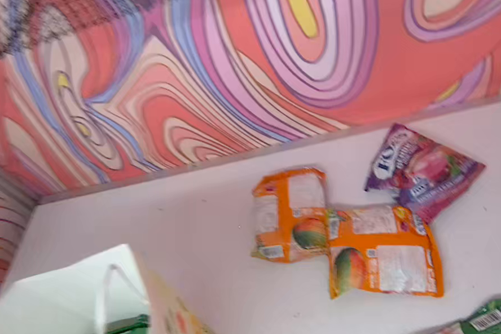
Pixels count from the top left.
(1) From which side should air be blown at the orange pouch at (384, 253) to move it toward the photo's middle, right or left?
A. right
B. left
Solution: A
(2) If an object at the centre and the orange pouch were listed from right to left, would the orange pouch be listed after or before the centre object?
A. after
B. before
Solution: B
